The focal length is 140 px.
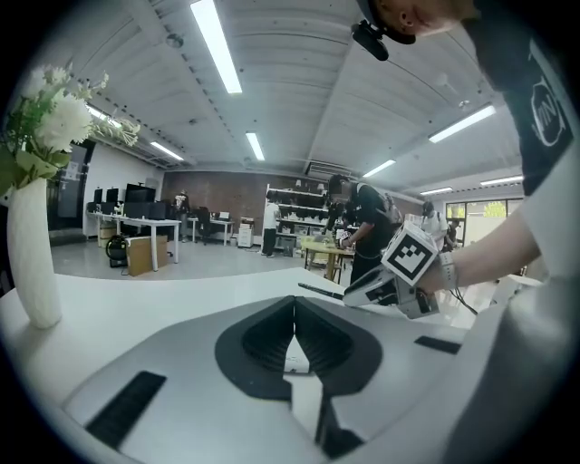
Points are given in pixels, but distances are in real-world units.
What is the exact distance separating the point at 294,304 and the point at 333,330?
4.4 centimetres

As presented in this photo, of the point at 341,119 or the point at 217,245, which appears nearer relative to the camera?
the point at 341,119

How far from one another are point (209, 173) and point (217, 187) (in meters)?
0.61

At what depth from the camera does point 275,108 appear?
74.20 inches

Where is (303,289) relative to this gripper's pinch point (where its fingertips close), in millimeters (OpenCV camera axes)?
(17, 89, 210)

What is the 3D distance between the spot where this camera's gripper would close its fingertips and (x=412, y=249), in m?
0.18

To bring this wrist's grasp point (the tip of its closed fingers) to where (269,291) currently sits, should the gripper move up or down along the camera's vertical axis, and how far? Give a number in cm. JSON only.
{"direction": "down", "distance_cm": 8.2}

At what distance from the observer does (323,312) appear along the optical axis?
80mm

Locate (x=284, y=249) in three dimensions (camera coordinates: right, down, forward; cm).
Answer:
(-24.7, 51.7, 381.9)

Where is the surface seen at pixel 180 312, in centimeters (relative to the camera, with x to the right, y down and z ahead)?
(-18.0, 13.0, 16.5)

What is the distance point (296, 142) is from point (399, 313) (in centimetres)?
355.9

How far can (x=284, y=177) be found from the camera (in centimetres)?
425.2

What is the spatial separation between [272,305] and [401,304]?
0.24m

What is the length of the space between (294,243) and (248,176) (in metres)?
2.62

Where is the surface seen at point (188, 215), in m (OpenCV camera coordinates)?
(-3.172, -0.489, 3.548)

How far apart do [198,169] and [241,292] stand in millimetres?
5304

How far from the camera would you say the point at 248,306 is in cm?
8.6

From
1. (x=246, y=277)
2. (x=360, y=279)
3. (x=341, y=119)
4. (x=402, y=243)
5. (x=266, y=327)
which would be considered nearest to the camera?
(x=266, y=327)

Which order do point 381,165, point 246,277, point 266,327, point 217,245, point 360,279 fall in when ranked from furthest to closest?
point 217,245
point 381,165
point 246,277
point 360,279
point 266,327

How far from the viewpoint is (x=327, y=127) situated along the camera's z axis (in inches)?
89.15

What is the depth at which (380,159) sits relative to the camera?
3.05 metres

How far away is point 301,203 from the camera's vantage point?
3.97 meters

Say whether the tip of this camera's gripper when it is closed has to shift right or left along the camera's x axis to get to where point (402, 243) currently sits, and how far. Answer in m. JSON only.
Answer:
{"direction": "right", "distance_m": 0.161}

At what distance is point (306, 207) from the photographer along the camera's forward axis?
3.98 m

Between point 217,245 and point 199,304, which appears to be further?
point 217,245

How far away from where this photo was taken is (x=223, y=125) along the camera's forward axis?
2.27 meters

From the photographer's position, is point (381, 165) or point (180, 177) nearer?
point (381, 165)
